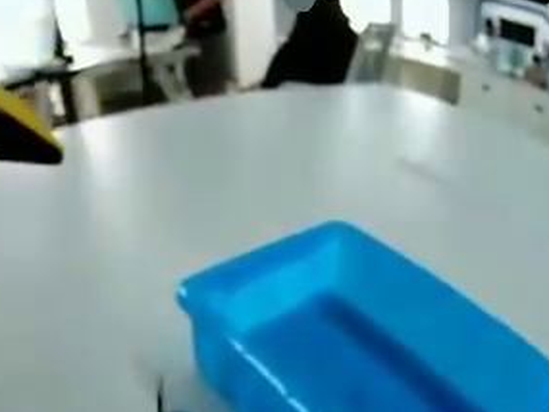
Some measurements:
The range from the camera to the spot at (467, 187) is 498 mm.
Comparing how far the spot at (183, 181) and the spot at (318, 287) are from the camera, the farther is the spot at (183, 181).
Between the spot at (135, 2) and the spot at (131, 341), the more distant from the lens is the spot at (135, 2).
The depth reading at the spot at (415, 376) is 213 mm.
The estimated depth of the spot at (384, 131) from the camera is 695 mm.
